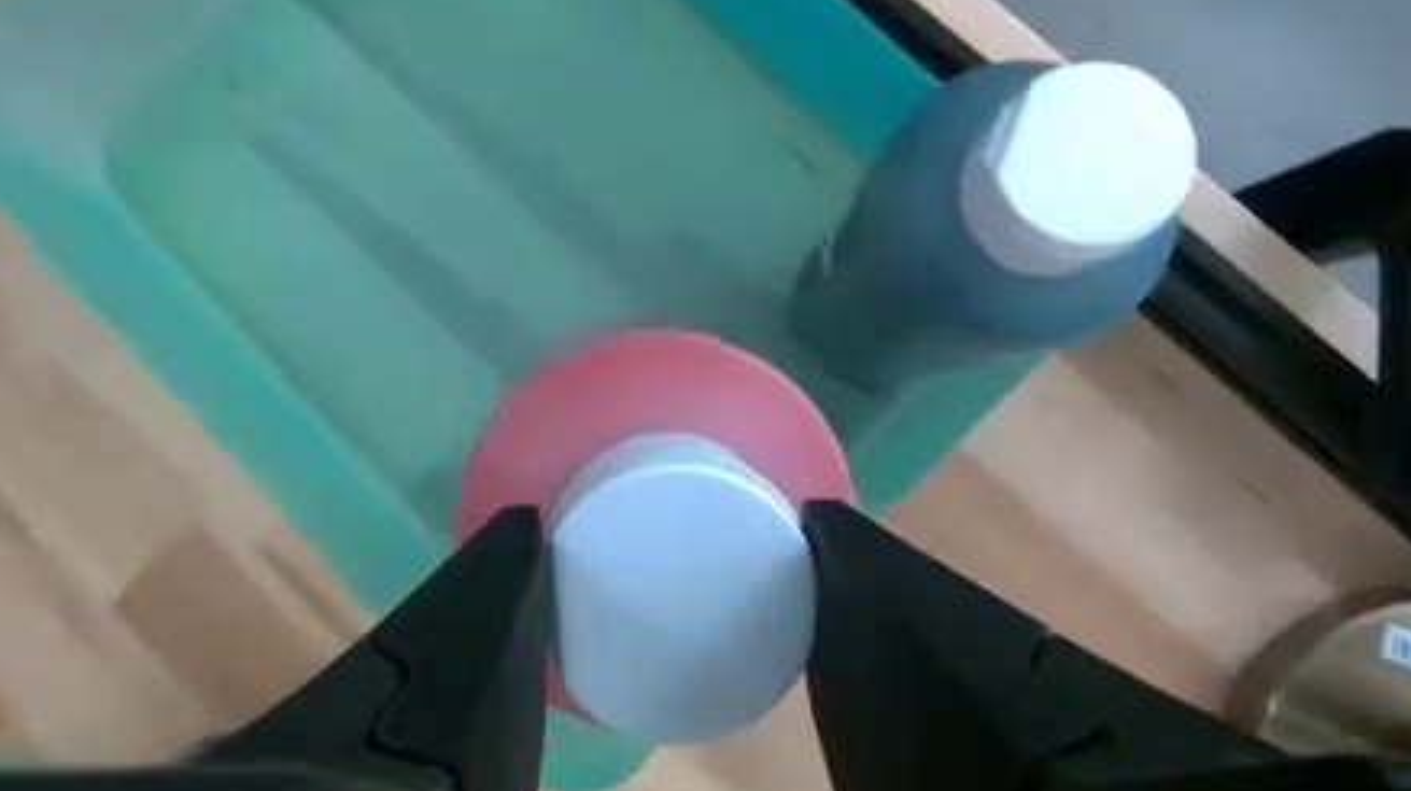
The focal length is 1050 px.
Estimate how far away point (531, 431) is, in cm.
12.6
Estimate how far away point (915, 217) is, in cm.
17.5
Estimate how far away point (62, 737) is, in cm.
31.9
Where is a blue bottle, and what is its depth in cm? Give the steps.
Pixel: (999, 246)
Edge pixels: (885, 151), (1121, 315)
Size in pixels = √((1121 - 885)² + (315 - 151)²) = 287 px
True size ≈ 4.7 cm
Distance from the camera = focal length · true size / size in pixels = 1050 · 4.7 / 287 = 17.2 cm
